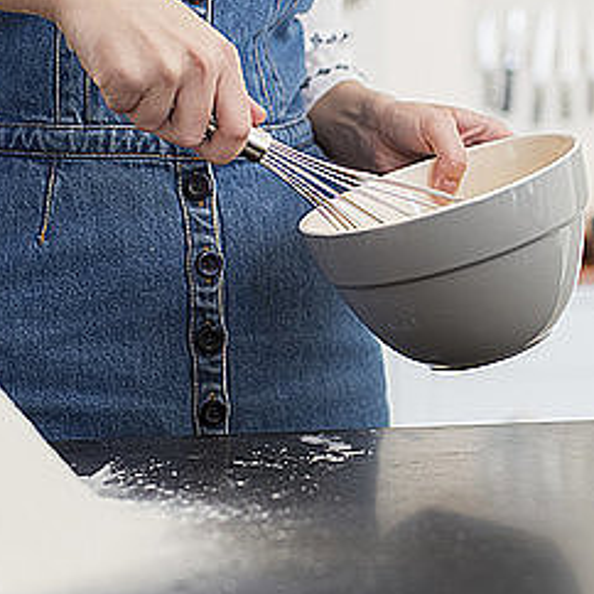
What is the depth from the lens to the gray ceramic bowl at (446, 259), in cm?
66.4
